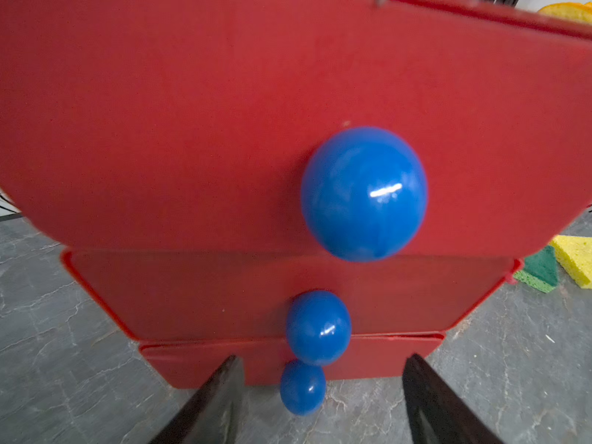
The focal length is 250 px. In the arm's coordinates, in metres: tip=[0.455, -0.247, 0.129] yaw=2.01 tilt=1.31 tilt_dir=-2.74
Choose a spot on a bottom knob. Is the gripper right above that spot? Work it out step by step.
Bottom knob: at (302, 386)
Where the gripper would land: (322, 364)
Gap right in the image ≈ -0.002 m
Gap up in the image ≈ 0.013 m, ignoring height (the point only appears below the landing spot because of the viewpoint)
Image right, in the arm's axes = (cos(yaw), sin(yaw)) = (cos(2.01), sin(2.01)) = (-0.425, 0.905)
Image up, in the arm's axes = (-sin(yaw), cos(yaw)) = (-0.905, -0.425)
Move = gap right × image right + gap up × image up = -0.002 × (-0.425, 0.905) + 0.013 × (-0.905, -0.425) = (-0.011, -0.007) m
New position = tip + move = (0.455, -0.247) + (-0.011, -0.007) = (0.444, -0.254) m
Length of the move = √((-0.011)² + (-0.007)²) = 0.013 m
Lined up (within 0.02 m)? 0.013 < 0.02, so yes
